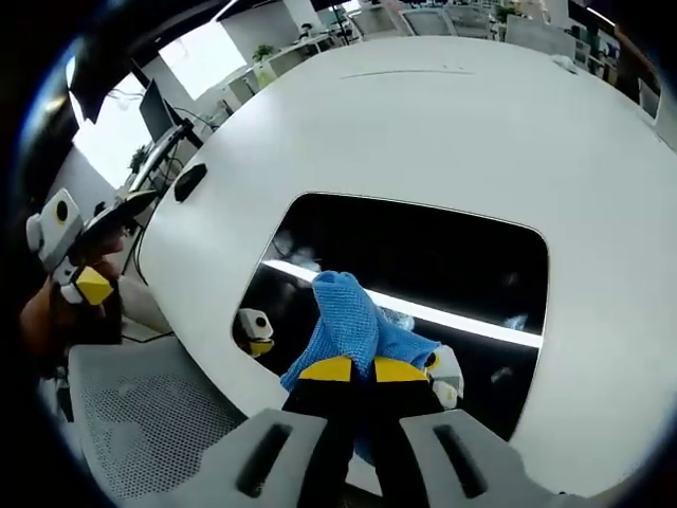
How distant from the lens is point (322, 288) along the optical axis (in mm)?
112

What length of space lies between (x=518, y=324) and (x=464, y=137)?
199 mm

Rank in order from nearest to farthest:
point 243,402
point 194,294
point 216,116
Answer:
point 243,402, point 194,294, point 216,116

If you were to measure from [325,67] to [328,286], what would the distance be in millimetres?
771

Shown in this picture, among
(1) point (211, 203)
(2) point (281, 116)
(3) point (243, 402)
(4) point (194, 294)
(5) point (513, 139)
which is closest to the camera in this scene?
(3) point (243, 402)

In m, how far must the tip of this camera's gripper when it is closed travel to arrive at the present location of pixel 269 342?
0.08

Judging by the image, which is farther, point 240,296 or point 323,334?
point 240,296

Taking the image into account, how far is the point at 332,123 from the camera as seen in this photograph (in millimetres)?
287

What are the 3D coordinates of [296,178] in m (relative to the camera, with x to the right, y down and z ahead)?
(-0.060, -0.092, 0.244)

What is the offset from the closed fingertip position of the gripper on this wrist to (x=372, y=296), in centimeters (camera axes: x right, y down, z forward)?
(0.5, -2.9, 1.9)

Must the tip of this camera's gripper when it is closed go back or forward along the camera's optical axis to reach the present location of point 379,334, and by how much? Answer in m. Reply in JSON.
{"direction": "back", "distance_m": 0.026}

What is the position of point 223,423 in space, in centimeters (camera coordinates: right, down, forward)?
(-11.9, 15.9, 14.1)

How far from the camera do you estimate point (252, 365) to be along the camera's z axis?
6.14 inches

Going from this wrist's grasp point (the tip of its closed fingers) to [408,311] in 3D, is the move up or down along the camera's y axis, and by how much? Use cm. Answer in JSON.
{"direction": "up", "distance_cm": 2.1}

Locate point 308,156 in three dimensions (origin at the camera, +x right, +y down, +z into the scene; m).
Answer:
(-0.051, -0.128, 0.260)

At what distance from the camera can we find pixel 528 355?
3.69 inches

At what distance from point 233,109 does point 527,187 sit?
187.19 inches

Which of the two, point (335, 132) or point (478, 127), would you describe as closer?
point (478, 127)

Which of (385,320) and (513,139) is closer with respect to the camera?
(385,320)

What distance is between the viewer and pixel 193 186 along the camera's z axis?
0.38 meters

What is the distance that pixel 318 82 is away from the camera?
0.44 meters

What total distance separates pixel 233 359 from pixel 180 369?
3.70 inches

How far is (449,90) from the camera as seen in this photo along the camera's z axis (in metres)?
0.26

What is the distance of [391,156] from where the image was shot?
0.694 feet

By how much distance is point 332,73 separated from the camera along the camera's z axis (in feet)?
1.49

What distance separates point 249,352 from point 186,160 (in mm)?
3466

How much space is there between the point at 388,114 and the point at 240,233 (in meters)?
0.24
